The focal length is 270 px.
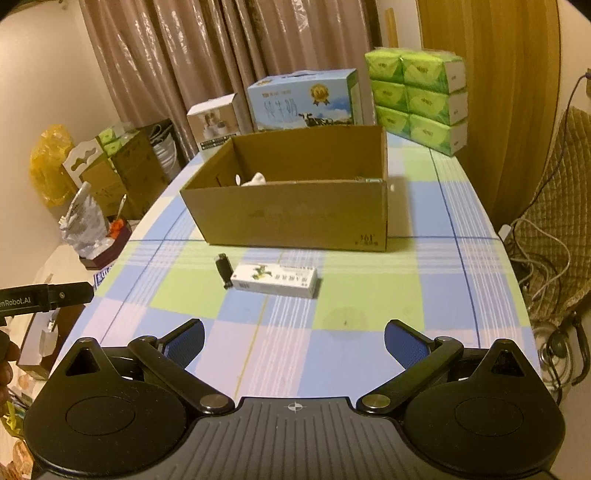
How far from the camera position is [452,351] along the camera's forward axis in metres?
0.08

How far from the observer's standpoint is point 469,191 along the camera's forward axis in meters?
0.48

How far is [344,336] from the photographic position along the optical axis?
13.41 inches

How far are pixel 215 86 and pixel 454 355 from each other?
5.946 feet

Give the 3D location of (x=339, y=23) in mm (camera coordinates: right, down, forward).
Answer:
(239, -1248, 1078)

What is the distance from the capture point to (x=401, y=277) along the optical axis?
38.4cm

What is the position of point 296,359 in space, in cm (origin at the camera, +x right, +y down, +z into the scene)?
(0.2, 12.9, 32.9)

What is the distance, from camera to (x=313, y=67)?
125.4 cm

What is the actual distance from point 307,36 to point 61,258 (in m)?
1.87

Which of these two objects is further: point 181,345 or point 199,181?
point 199,181

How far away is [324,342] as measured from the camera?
0.34 m

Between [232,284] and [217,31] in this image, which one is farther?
[217,31]

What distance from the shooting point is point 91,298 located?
0.20 metres

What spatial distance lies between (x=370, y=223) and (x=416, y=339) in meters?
0.31

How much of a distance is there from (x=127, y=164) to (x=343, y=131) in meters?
1.18

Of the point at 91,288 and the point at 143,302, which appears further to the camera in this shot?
the point at 143,302

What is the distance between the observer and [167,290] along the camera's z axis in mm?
462
